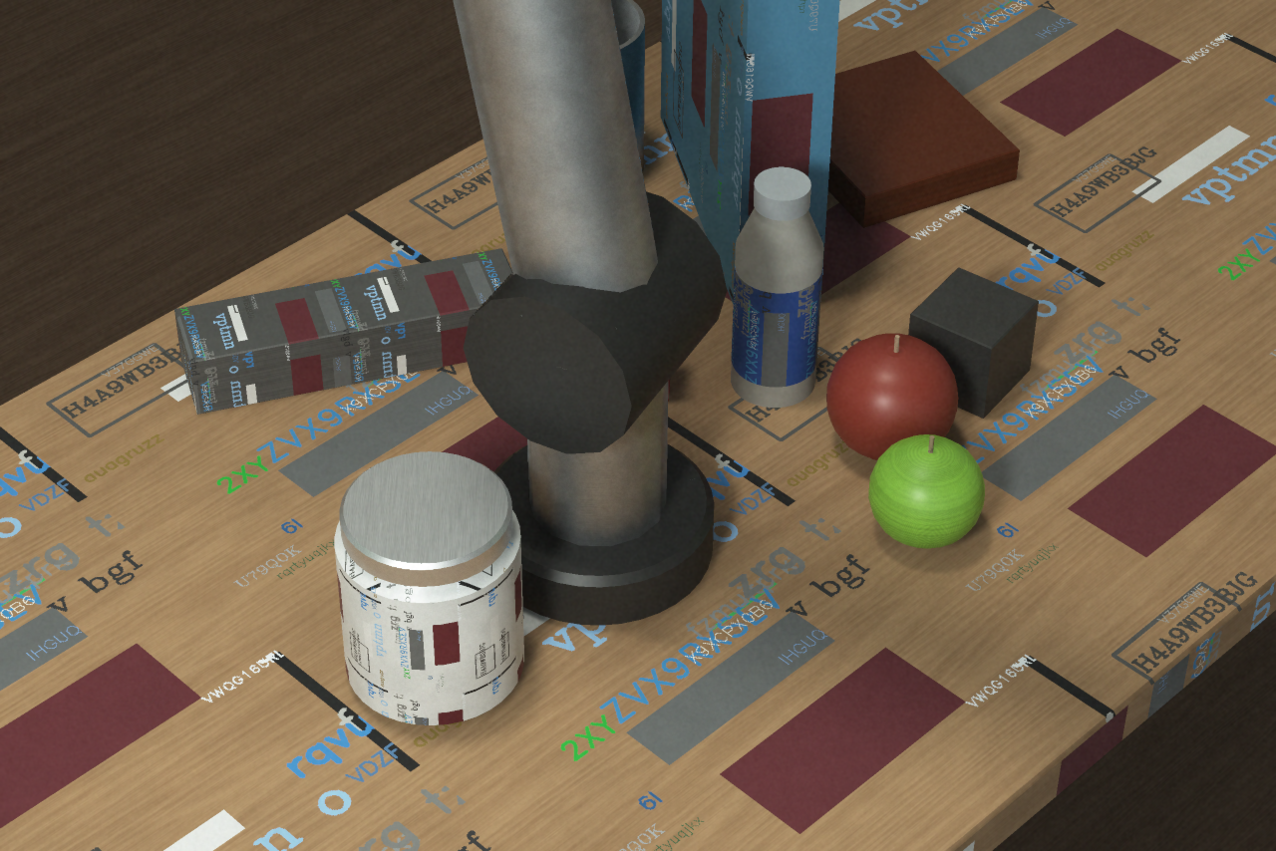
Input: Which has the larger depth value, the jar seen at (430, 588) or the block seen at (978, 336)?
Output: The block.
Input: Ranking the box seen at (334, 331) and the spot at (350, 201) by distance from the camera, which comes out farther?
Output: The spot at (350, 201).
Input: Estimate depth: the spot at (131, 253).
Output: Approximately 9.8 ft.
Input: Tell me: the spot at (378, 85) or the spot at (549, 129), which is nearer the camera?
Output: The spot at (549, 129).
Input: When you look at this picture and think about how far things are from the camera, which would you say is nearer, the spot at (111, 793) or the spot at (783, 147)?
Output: The spot at (111, 793).
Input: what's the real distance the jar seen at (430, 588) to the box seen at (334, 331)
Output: Approximately 0.9 ft.
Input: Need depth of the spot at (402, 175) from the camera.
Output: Approximately 10.2 ft.
